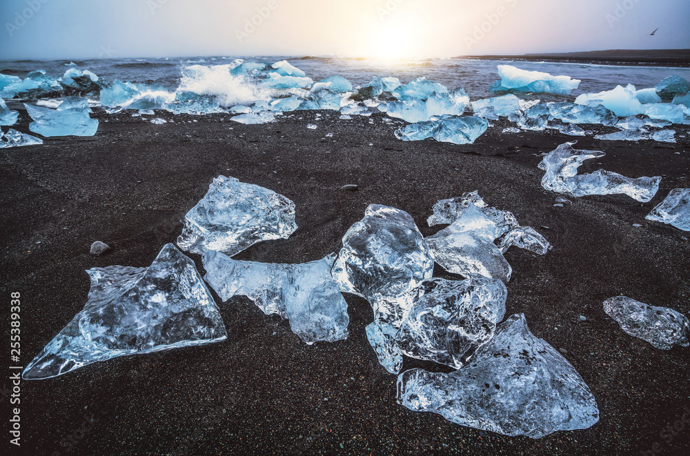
Looking at this photo, what's the depth of the triangular ice shard? In cm, please. Just the number.
=> 92.5
For my depth test, please say which of the surface at (30, 297) and the surface at (239, 376) is the farther object.
=> surface at (30, 297)
So is the surface at (396, 337) further from the camera than 130 cm, would you say? Write 1 for yes and 0 for no.
=> 0
What is the Euclidean distance between the surface at (30, 297) and the triangular ice shard at (134, 315)? In cm, please. Just the number.
=> 42.0
What depth does the camera see the surface at (295, 350) at? In cm, please. Just the number.
=> 94.5
